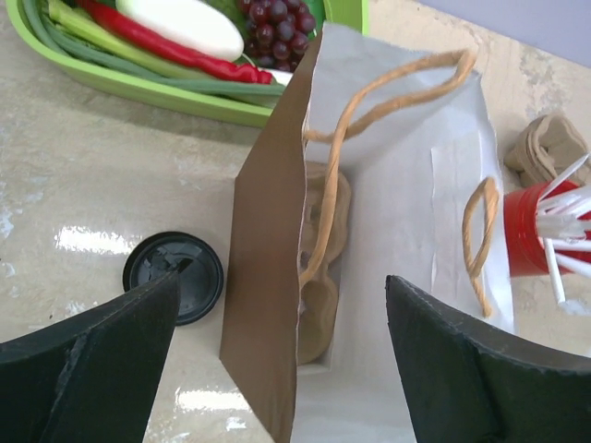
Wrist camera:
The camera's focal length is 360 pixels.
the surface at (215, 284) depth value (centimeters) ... 37.9
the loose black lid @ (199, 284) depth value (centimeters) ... 37.4
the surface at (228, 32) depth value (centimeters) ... 38.4
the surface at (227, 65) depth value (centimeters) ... 37.3
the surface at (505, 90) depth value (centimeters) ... 62.0
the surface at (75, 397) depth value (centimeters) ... 7.8
